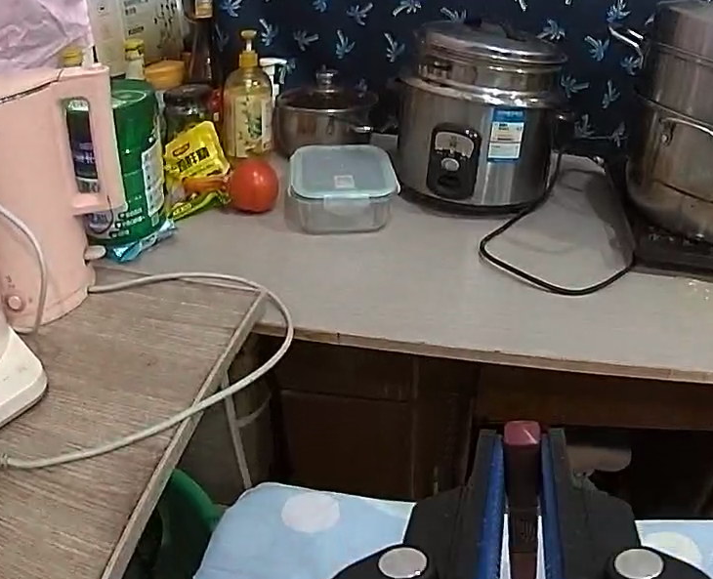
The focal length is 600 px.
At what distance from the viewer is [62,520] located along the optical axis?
0.387 m

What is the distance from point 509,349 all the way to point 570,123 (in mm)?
640

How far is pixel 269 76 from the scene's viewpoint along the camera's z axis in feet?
3.234

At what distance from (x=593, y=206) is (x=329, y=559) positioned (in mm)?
717

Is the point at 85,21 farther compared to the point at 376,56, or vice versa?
the point at 376,56

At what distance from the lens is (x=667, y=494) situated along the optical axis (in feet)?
3.194

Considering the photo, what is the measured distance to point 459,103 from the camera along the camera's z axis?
2.562 feet

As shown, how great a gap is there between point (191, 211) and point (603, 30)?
0.750 m

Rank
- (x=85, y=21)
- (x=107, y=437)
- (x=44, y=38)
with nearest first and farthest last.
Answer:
(x=107, y=437), (x=44, y=38), (x=85, y=21)

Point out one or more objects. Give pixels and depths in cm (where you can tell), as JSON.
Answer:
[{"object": "dark red chopstick", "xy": [523, 536]}, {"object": "clear food box", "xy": [340, 189]}, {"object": "rice cooker", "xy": [482, 126], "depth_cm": 78.4}, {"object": "grey counter", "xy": [423, 292], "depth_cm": 69.6}, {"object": "pink kettle", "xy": [32, 185], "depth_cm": 53.0}]

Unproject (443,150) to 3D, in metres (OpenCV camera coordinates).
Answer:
(0.117, -0.192, 0.812)

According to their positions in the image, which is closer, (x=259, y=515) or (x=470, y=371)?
(x=259, y=515)

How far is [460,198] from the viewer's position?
2.752 ft

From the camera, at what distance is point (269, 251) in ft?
2.538

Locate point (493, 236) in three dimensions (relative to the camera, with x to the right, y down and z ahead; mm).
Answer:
(188, -73, 813)

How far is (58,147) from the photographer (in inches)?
21.64

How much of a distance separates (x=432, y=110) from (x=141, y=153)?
39.6 centimetres

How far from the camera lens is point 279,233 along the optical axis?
81.8 cm
